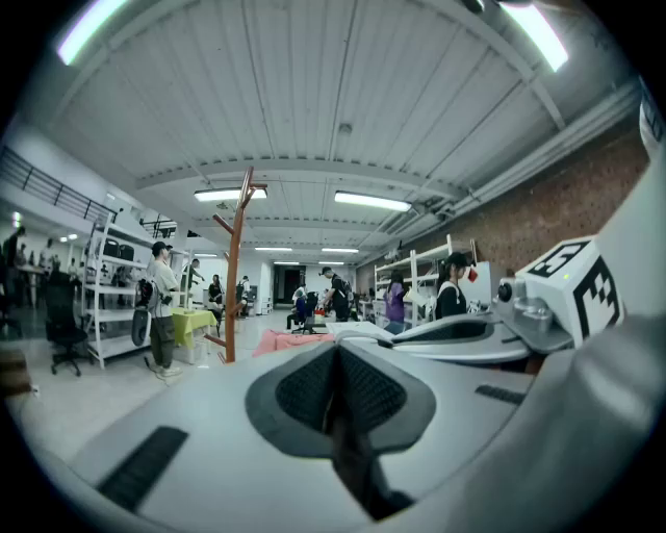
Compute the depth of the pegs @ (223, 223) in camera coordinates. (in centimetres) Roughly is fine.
Close to 46 cm.

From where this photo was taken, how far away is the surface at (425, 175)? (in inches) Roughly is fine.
77 in from the camera.

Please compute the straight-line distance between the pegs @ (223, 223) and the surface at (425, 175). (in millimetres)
It comes to 2588 mm.

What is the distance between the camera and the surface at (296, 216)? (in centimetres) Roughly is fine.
It's roughly 337 cm from the lens.

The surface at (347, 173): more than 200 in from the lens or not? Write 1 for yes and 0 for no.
0

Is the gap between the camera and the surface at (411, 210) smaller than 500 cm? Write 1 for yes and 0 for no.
1

